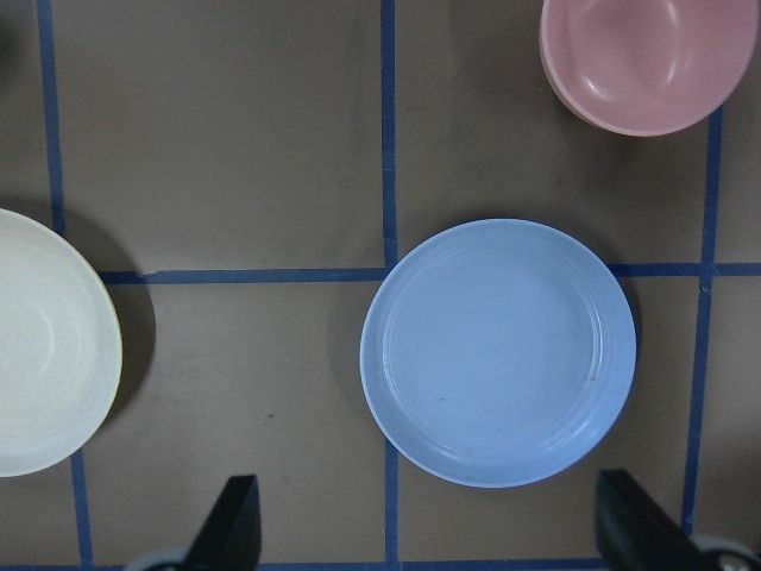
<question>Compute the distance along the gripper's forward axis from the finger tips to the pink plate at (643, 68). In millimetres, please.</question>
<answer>around 248mm</answer>
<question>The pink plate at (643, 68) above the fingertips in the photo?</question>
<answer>yes</answer>
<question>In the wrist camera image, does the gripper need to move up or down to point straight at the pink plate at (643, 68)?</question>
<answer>up</answer>
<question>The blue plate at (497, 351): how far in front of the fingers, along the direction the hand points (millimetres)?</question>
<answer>around 260mm</answer>
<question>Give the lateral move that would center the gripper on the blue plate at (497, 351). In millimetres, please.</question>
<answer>right by 74mm</answer>
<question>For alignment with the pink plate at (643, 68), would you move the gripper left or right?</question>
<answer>right</answer>
